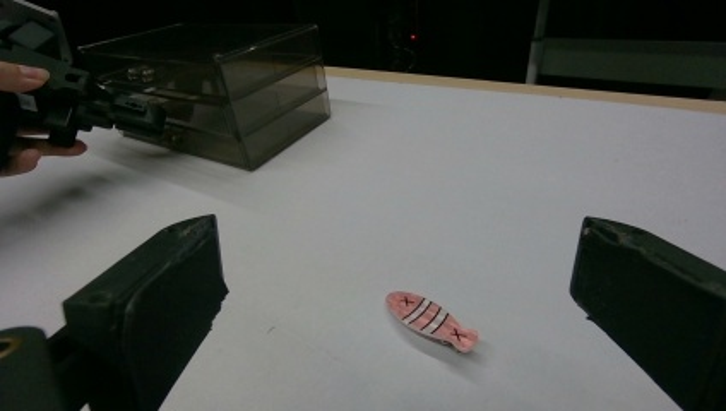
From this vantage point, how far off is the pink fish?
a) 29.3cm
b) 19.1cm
b
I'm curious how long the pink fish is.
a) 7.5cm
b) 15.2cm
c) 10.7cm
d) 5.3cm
d
